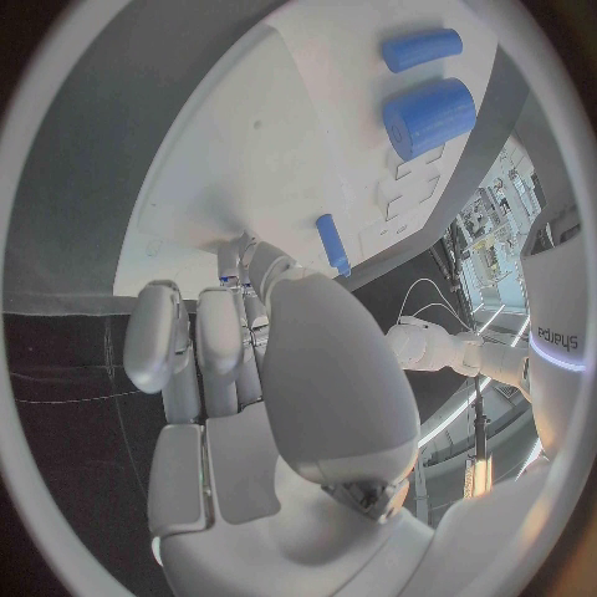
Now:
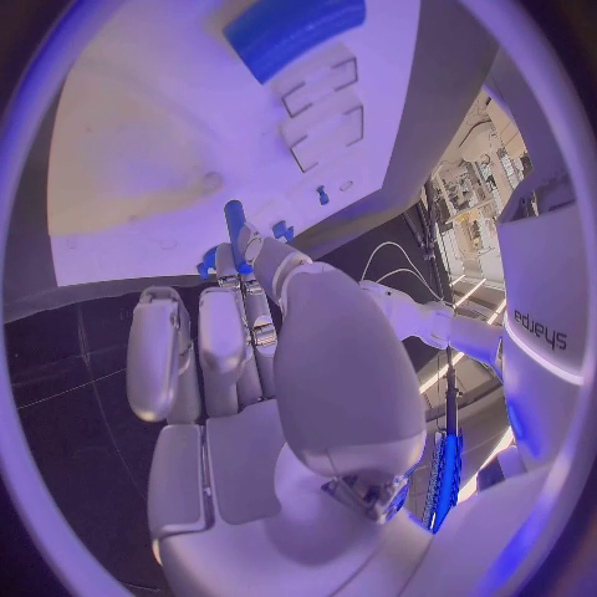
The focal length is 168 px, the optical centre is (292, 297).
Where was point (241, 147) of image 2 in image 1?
[349, 194]
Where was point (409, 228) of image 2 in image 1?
[435, 261]
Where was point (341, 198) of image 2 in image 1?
[394, 239]
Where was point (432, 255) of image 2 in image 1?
[458, 287]
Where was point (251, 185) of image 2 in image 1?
[340, 226]
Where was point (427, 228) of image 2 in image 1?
[452, 261]
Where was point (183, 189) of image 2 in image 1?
[290, 220]
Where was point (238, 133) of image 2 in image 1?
[353, 182]
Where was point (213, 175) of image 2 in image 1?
[318, 213]
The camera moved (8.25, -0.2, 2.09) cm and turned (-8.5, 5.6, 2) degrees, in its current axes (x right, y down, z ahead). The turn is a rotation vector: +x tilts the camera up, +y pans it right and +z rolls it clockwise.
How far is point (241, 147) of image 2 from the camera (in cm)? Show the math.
In image 1: (349, 194)
Lens distortion: too large to triangulate
Depth by eye ≈ 11.9 cm
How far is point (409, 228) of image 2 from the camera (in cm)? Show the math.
In image 1: (435, 261)
Lens distortion: too large to triangulate
Depth by eye ≈ 61.7 cm
